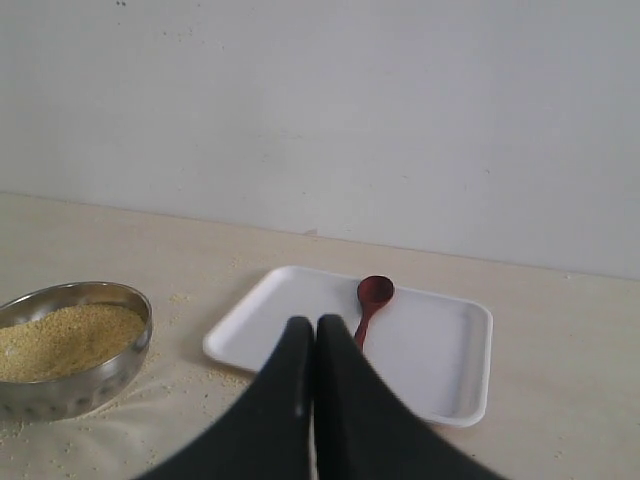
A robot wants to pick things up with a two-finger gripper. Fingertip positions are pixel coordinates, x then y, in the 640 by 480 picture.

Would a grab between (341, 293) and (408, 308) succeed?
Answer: Yes

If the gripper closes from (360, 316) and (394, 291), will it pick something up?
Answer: No

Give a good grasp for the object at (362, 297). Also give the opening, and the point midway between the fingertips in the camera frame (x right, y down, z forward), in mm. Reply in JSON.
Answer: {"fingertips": [[349, 307], [403, 308]], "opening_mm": 61, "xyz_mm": [66, 100, 557]}

